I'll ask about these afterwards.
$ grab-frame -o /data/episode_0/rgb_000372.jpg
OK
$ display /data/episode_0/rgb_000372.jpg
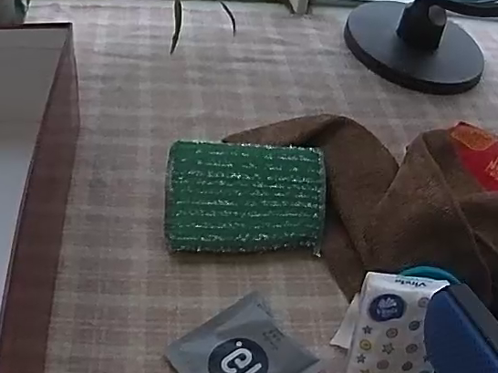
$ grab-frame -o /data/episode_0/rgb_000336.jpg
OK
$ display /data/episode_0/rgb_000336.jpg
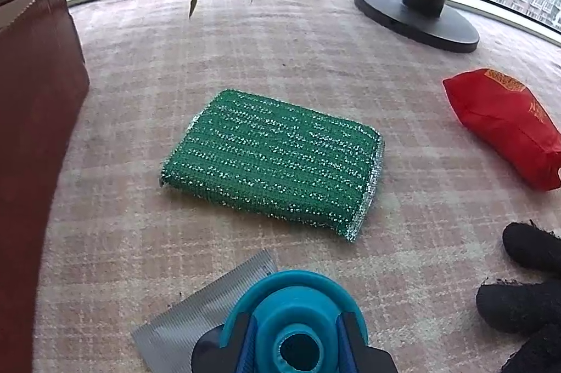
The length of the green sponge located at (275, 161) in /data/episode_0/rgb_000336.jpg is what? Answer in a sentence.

At its longest, the green sponge located at (275, 161) in /data/episode_0/rgb_000336.jpg measures roughly 11.3 cm.

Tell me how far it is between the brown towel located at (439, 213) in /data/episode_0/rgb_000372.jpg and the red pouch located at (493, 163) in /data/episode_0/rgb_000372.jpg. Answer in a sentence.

A straight line from the brown towel located at (439, 213) in /data/episode_0/rgb_000372.jpg to the red pouch located at (493, 163) in /data/episode_0/rgb_000372.jpg would be 12.0 cm long.

